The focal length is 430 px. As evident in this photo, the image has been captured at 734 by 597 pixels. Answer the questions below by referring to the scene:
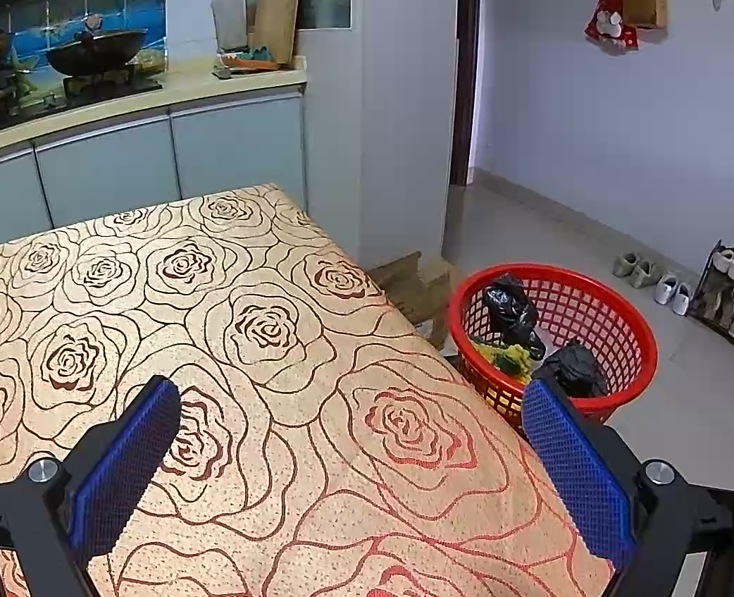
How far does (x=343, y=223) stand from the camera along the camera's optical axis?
1.182 meters

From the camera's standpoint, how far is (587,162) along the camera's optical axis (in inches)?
74.07

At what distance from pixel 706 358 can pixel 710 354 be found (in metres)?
0.039

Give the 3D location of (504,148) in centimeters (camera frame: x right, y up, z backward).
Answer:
(79.6, 84.3, -229.4)

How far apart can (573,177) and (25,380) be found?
2.282 meters

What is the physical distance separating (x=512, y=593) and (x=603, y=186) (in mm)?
2114

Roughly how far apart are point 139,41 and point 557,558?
4.560 feet

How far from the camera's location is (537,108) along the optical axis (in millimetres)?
1998

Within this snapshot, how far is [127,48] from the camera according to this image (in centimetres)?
94.0

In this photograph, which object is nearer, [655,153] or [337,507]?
[337,507]

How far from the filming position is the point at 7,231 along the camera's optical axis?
0.805 m

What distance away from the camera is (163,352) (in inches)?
12.70

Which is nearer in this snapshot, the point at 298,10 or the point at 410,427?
the point at 410,427

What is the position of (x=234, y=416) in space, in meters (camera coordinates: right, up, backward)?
(-0.088, -0.081, -0.277)

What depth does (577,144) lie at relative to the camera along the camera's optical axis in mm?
1885

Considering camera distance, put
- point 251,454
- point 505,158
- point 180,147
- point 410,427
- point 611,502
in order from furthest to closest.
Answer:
point 505,158
point 180,147
point 410,427
point 251,454
point 611,502

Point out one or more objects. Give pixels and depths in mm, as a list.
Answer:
- desk (208,359): 321 mm

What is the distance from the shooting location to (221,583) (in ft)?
0.594
